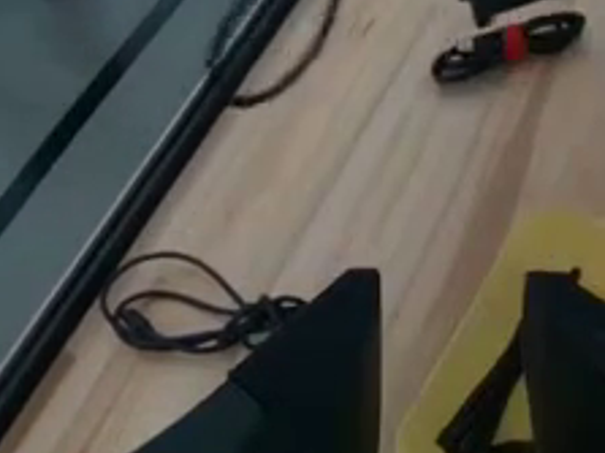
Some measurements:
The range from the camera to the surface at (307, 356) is 0.080 m.
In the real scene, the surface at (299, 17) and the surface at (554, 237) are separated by 0.336 m, point to point.
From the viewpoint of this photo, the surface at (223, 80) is 0.768 m away.
